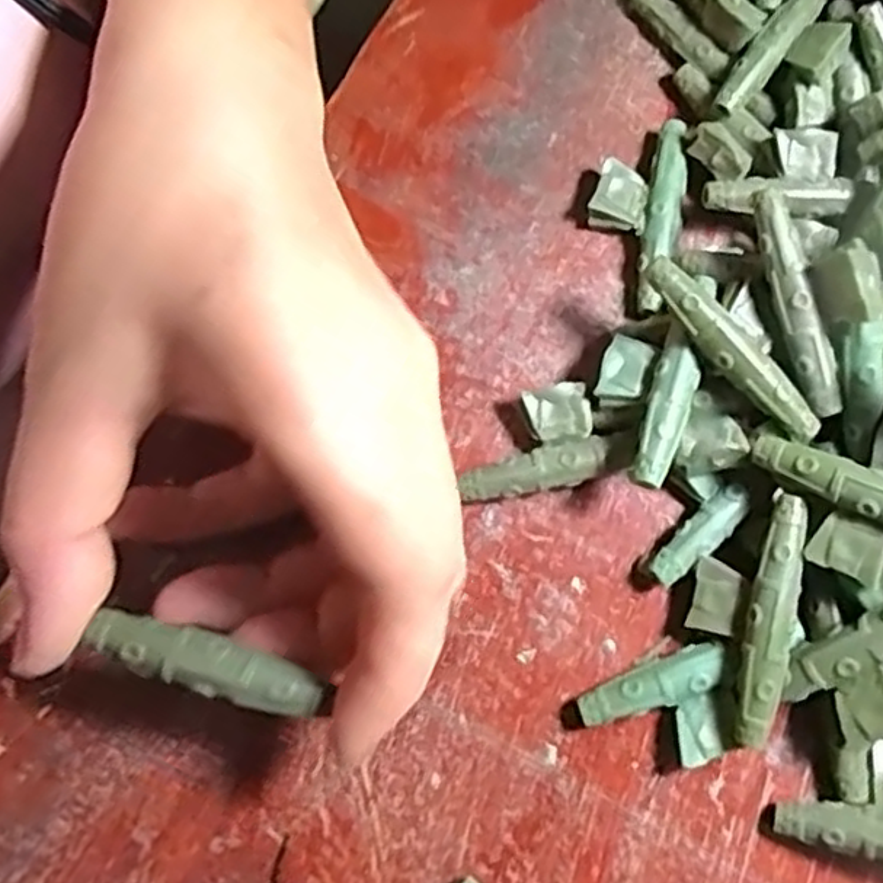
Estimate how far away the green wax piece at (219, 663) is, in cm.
18.1
